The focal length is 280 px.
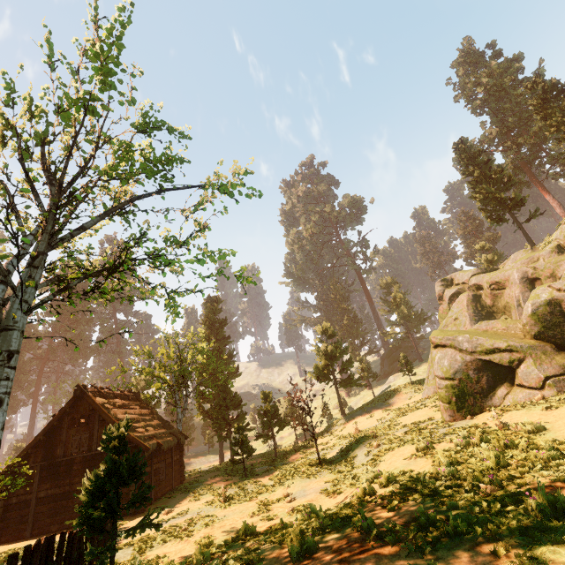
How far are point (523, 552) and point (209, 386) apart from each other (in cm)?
2743

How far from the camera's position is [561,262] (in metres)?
21.6

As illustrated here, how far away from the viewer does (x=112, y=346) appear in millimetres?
72688

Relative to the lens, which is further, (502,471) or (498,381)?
(498,381)

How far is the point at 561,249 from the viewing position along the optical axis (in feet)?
73.8

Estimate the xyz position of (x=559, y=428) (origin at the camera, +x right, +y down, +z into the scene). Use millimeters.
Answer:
(9567, 5051, 9766)

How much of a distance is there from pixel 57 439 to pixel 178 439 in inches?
328

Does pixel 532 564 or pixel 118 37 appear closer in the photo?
pixel 532 564

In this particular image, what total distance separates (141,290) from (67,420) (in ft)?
40.1

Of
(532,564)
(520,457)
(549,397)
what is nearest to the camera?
(532,564)

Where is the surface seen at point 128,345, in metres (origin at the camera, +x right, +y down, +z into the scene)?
(-41.34, 16.94, 75.81)

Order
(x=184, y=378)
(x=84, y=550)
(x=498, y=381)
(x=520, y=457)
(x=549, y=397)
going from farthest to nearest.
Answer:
(x=184, y=378)
(x=498, y=381)
(x=549, y=397)
(x=84, y=550)
(x=520, y=457)

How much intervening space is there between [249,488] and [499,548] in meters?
16.2

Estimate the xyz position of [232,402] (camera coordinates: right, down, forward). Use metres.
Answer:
(-5.97, 14.32, 33.81)

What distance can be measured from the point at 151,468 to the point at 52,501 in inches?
213

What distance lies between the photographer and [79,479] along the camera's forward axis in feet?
56.9

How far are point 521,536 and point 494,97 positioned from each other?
6133 cm

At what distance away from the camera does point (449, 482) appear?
7691mm

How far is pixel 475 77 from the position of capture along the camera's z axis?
4872 centimetres

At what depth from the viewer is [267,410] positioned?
28.2 meters

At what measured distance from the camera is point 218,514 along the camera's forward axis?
13531mm

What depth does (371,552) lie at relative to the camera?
17.8 feet

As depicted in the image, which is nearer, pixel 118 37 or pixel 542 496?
pixel 542 496
